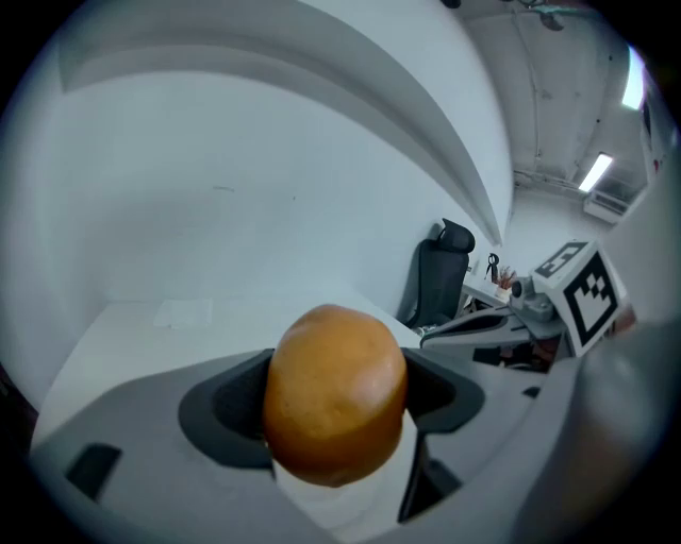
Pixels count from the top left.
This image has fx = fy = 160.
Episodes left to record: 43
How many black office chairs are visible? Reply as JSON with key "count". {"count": 1}
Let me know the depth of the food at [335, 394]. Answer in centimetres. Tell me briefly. That's 6.0 cm.
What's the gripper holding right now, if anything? a roundish orange-brown object
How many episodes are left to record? 43 episodes
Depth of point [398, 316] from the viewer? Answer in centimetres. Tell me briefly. 95.0 cm, roughly.
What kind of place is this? It's an indoor room with white walls, a white table and ceiling lights.
